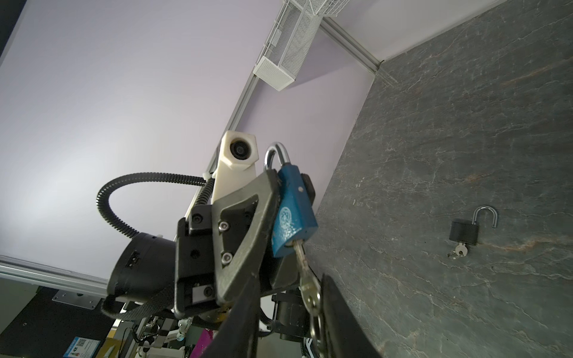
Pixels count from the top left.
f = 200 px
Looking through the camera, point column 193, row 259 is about 142 mm away.
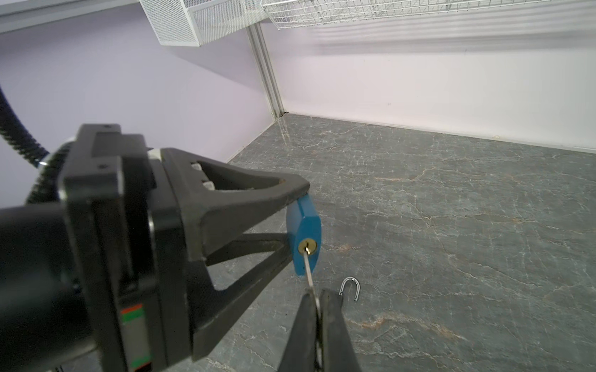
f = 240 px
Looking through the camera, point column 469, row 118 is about 515 mm away.
